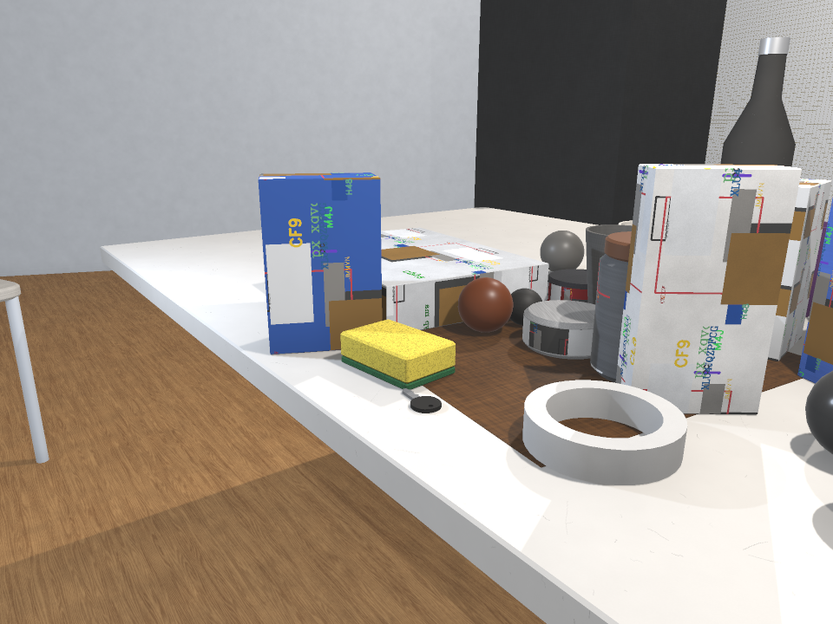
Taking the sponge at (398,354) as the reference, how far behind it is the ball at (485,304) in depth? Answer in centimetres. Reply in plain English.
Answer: 11.0 cm more distance.
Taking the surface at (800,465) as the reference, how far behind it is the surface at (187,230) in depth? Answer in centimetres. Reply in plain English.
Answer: 324.4 cm more distance.
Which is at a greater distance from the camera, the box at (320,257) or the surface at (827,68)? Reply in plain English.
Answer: The more distant is the surface at (827,68).
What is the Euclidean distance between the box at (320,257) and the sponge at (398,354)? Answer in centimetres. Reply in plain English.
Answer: Estimated: 12.6 cm.
